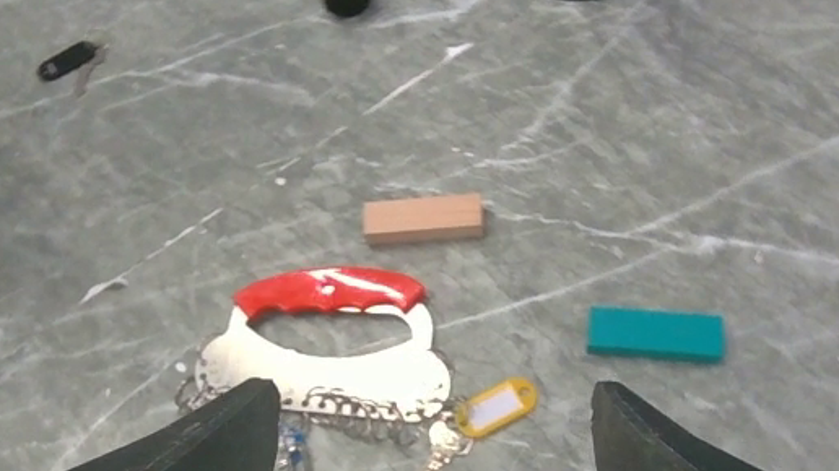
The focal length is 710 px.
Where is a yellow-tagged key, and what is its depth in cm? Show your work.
Location: (504, 401)
Opposite edges: (459, 426), (535, 388)
Apparent span = √((535 - 459)² + (426 - 388)²) = 85 px
Actual span ≈ 4.8 cm
Distance from the camera = focal length · actual span / apparent span = 710 · 4.8 / 85 = 40.1 cm
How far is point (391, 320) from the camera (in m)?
0.43
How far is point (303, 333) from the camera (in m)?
0.43
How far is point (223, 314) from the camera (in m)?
0.45
